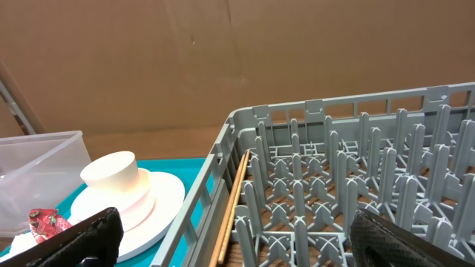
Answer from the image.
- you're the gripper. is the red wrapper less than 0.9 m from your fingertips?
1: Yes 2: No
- 1
